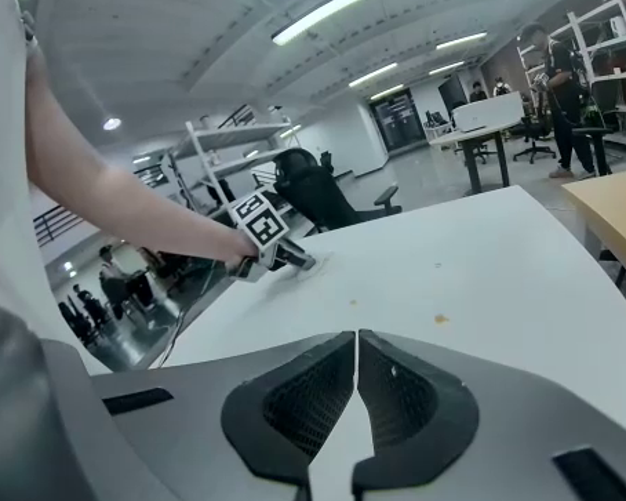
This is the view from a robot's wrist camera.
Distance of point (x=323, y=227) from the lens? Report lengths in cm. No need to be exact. about 127 cm
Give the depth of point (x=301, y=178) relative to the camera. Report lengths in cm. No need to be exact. about 106 cm
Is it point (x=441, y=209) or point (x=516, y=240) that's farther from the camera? point (x=441, y=209)
